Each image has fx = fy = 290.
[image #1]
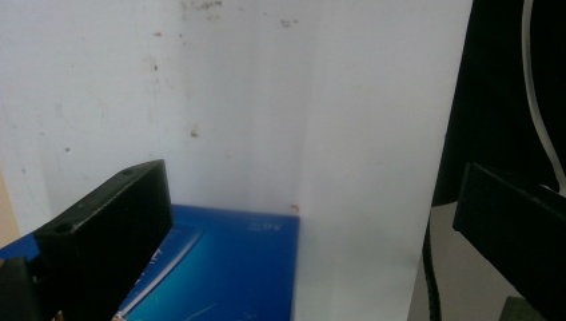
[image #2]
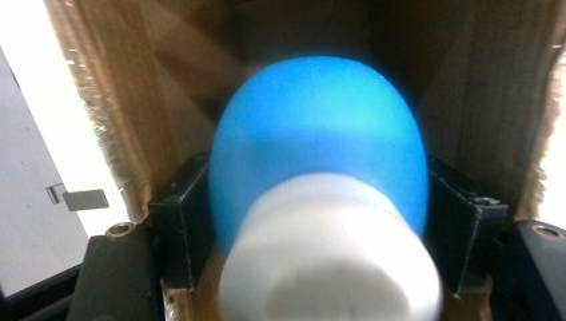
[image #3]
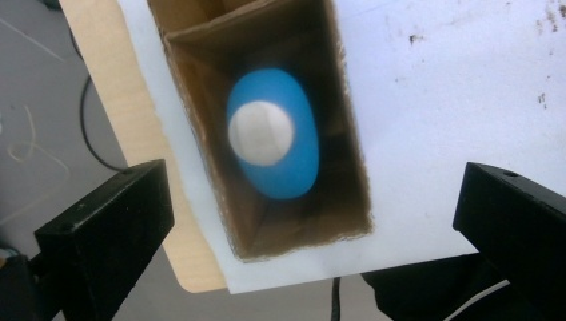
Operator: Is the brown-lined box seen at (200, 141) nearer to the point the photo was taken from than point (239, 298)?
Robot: yes
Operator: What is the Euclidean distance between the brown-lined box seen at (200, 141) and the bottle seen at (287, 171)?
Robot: around 6.0cm
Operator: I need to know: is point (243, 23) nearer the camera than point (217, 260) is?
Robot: yes
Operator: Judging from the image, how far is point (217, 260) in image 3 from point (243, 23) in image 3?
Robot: around 32.0cm
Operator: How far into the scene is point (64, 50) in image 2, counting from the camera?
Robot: around 5.8cm
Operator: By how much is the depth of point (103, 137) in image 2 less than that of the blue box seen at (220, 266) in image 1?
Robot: 17.7cm
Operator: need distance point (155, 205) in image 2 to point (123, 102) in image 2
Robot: around 2.6cm
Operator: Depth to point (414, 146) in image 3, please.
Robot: around 32.2cm
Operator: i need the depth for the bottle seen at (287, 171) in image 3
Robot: around 16.6cm
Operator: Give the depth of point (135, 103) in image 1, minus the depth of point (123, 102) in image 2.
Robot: 23.7cm
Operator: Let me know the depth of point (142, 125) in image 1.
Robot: around 31.2cm
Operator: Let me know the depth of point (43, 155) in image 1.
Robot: around 33.5cm
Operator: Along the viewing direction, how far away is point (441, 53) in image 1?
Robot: around 26.4cm
